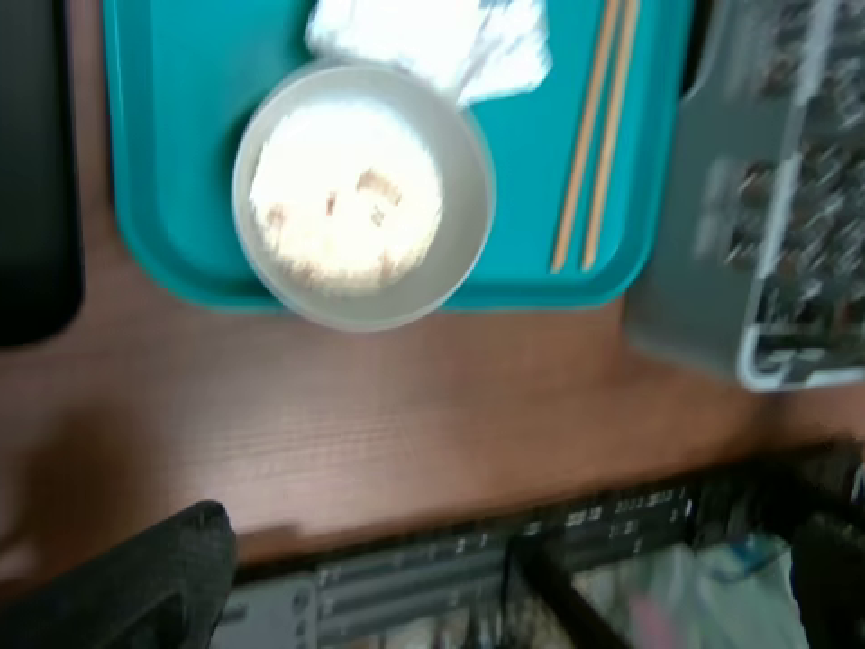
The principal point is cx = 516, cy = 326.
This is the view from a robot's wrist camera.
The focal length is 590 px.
Input: Starting at the gripper's fingertips, how far do you go along each camera axis (x right, y down, z forward) to get to the rice? Answer in millimetres as x, y, z.
Output: (-81, -105, 191)
